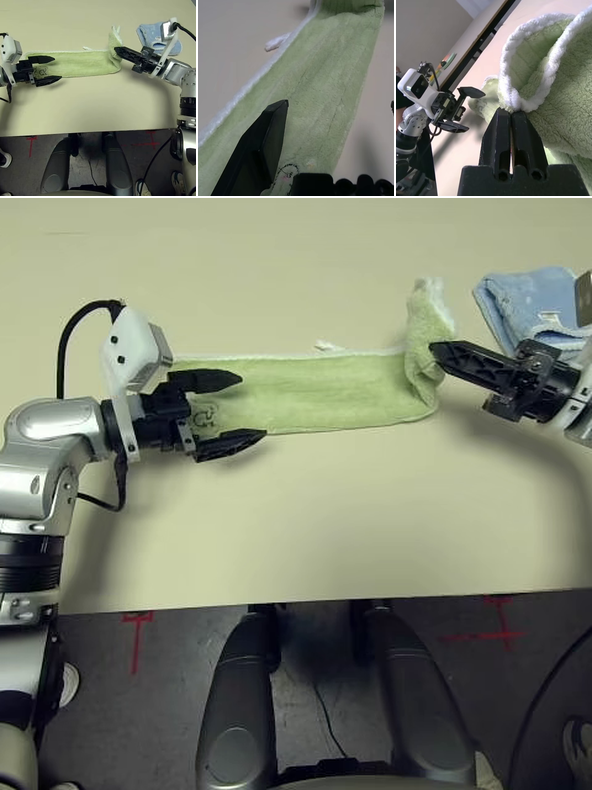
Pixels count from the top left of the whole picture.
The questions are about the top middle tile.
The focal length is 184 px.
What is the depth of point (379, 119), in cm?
17.7
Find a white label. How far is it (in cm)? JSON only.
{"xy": [276, 42], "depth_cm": 25.3}
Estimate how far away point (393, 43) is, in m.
0.256
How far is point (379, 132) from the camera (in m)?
0.168
